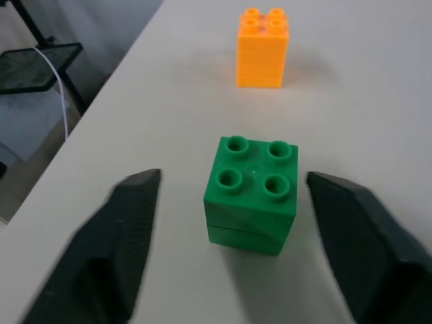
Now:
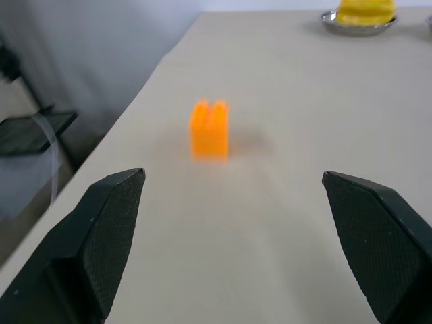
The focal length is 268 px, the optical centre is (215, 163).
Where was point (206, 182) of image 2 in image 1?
[257, 115]
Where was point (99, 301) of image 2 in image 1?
on the gripper
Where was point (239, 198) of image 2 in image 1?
[304, 135]
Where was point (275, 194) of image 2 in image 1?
[351, 130]
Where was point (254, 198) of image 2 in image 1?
[323, 136]
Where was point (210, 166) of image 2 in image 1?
[261, 95]
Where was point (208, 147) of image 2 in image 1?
[256, 71]
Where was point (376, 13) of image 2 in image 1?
out of view
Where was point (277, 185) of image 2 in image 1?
[352, 120]
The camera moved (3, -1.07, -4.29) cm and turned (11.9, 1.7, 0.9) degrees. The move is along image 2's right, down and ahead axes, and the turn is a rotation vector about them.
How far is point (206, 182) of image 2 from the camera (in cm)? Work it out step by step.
Match in image 1: (257, 115)
Lens distortion: small
Without the rotation = (257, 115) rotated by (-11.9, -1.7, -0.9) degrees = (248, 171)
Disparity in x = 248 − 206 = 42 px
Pixels from centre = 248 − 215 = 33 px
Depth = (focal length × move right − pixels from centre × move ahead) ÷ disparity = (268 × 3 − 33 × (-4.29)) ÷ 42 = (804 − (-141.57)) ÷ 42 = 945.57 ÷ 42 = 22.5 cm
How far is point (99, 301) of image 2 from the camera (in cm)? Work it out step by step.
Match in image 1: it moves with the camera, so can't triangulate
Depth ≈ 6.4 cm
